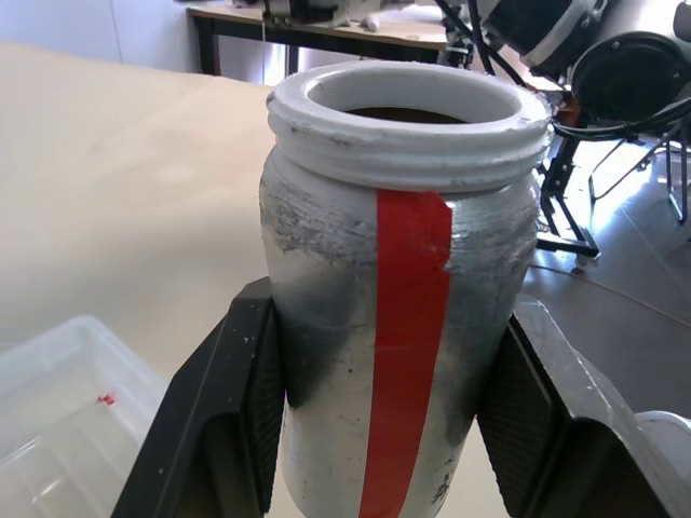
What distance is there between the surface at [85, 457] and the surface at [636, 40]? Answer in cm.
About 35.1cm
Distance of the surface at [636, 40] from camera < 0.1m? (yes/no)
No
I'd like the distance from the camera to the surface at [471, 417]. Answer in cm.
About 8.0cm
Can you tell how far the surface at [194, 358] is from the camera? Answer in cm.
About 6.6cm
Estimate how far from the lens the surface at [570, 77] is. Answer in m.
About 0.266m
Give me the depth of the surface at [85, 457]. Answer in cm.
About 18.2cm
